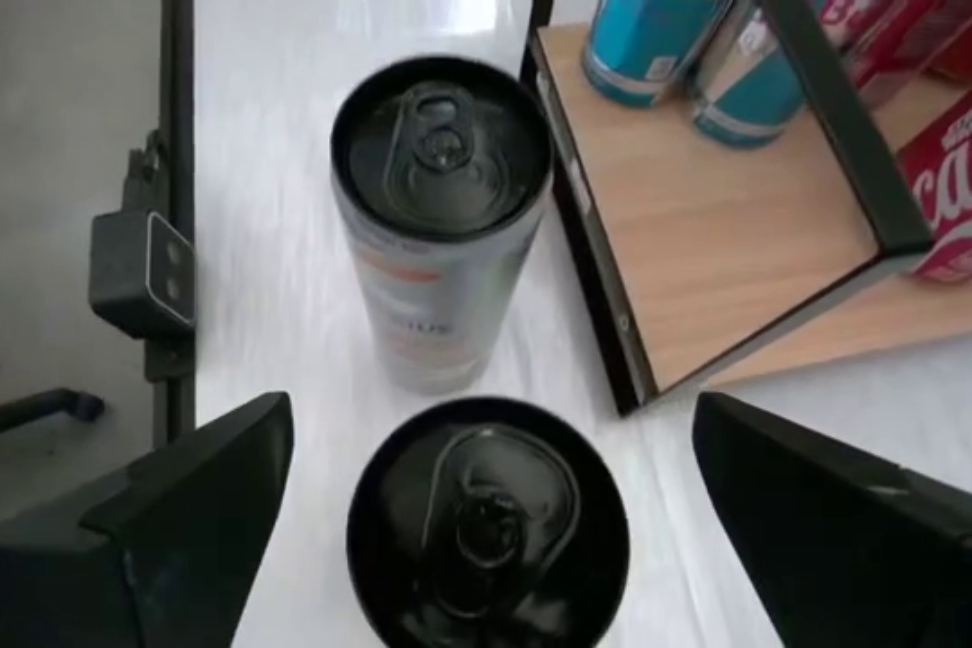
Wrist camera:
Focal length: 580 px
**Question:** If a person described the red Coca-Cola can at (962, 161) as being to the left of the blue can at (650, 35) here, did they make an error?
**Answer:** yes

**Question:** After a horizontal flip of this frame, like a selfie preview, where would the blue can at (650, 35) appear: left or right?
**Answer:** left

**Question:** Tapping the red Coca-Cola can at (962, 161) on its left edge sends it which way, away from the centre or toward the centre of the image?
**Answer:** away from the centre

